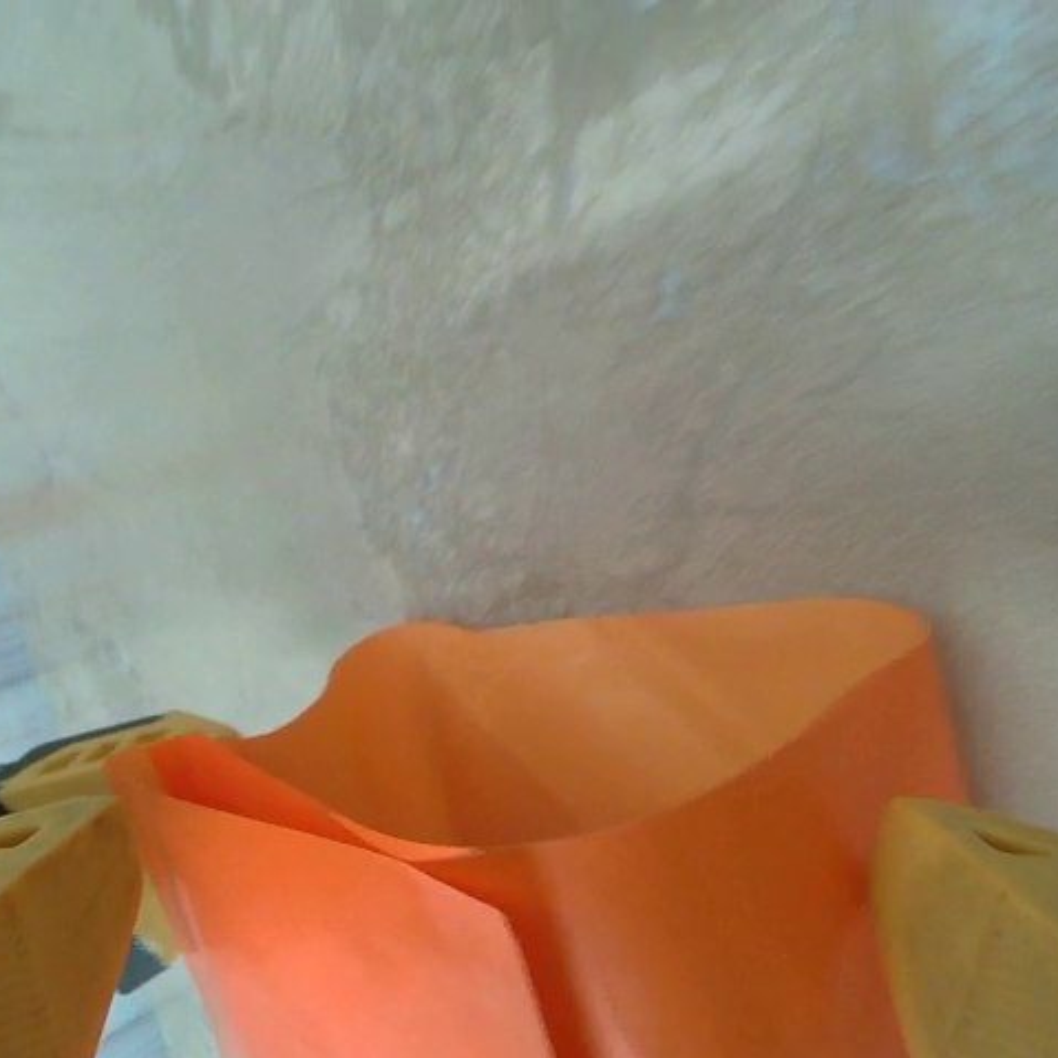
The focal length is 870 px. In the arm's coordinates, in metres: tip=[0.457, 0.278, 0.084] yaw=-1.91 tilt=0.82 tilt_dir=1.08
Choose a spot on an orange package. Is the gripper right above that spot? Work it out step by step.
Orange package: at (575, 884)
Spot straight below the gripper: (504, 838)
Error right in the image ≈ 0.009 m
Error up in the image ≈ 0.000 m
Image right, in the arm's axes = (cos(yaw), sin(yaw)) = (cos(-1.91), sin(-1.91)) = (-0.333, -0.943)
Image up, in the arm's axes = (-sin(yaw), cos(yaw)) = (0.943, -0.333)
Move = error right · image right + error up · image up = 0.009 · (-0.333, -0.943) + 0.000 · (0.943, -0.333) = (-0.003, -0.008) m
Target = tip + move = (0.457, 0.278) + (-0.003, -0.008) = (0.454, 0.270) m
Distance to move = √((-0.003)² + (-0.008)²) = 0.009 m
Lined up (within 0.02 m)? 0.009 < 0.02, so yes
